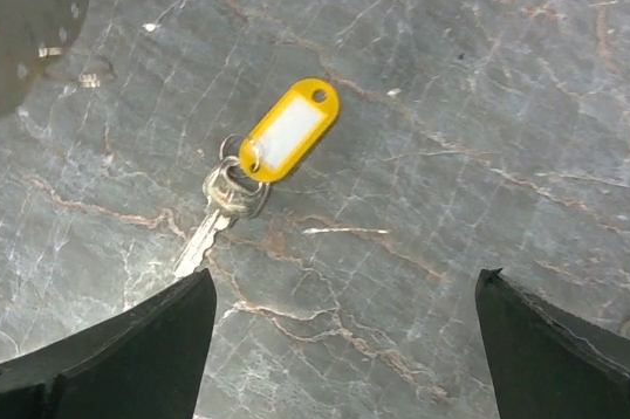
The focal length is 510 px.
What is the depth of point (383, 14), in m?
0.207
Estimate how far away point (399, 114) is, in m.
0.204
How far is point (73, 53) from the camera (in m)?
0.212
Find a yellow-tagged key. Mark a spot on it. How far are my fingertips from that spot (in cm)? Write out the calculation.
Where the fingertips would meet: at (344, 282), depth ≈ 15.0 cm
Yellow-tagged key: at (295, 123), depth ≈ 20.1 cm
Forward = object depth - fingertip depth = 20.1 - 15.0 = 5.1 cm
Right of the fingertips ≈ -2.0 cm
Down from the fingertips ≈ -5.7 cm
Straight-line distance = sqrt(forward^2 + right^2 + down^2) = sqrt(5.1^2 + (-2.0)^2 + (-5.7)^2) = 7.9 cm
